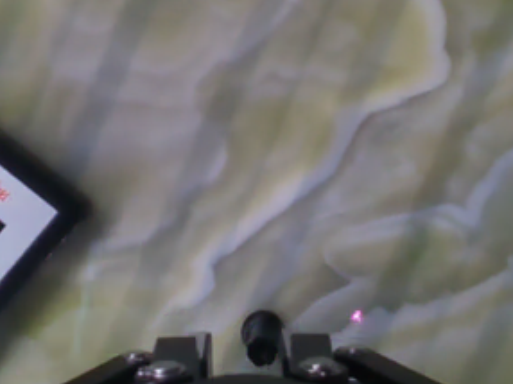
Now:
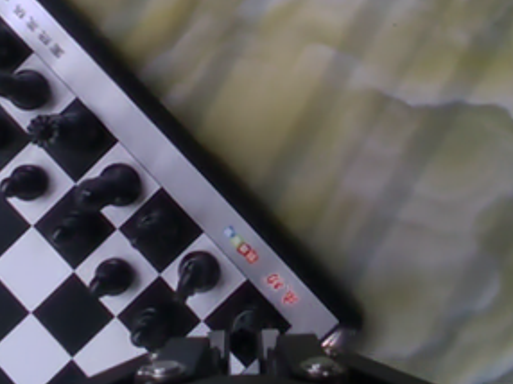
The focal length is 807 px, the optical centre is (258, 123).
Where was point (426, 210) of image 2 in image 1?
[143, 87]
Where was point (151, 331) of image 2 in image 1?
out of view
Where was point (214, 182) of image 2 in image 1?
out of view
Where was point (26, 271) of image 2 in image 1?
out of view
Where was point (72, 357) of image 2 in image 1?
out of view
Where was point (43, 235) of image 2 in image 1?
out of view
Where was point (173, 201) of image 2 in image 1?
out of view
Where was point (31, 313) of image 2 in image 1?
out of view
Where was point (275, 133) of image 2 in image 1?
out of view
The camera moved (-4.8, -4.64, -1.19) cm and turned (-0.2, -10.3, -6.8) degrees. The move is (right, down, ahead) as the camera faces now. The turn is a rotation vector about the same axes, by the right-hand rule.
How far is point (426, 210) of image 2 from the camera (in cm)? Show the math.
Match in image 1: (143, 87)
Lens distortion: small
Without the rotation = (143, 87) rotated by (0.2, 10.3, 6.8) degrees = (294, 80)
Shift in x = 294 - 426 = -132 px
Pixels from centre = 294 - 258 = 36 px
Depth = (focal length × move right - pixels from centre × move ahead) / shift = (807 × (-4.8) - 36 × (-1.19)) / (-132) = (-3873.6 - (-42.84)) / (-132) = -3830.76 / (-132) = 29.0 cm
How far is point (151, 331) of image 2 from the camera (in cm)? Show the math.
Match in image 1: out of view, so can't triangulate
Depth by eye ≈ 28.4 cm
